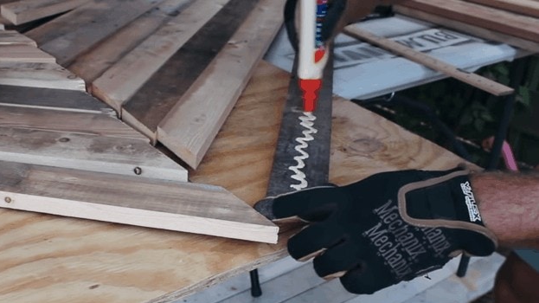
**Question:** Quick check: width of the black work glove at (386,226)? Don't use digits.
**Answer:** twelve centimetres

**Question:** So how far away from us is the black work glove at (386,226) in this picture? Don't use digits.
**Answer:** one hundred centimetres

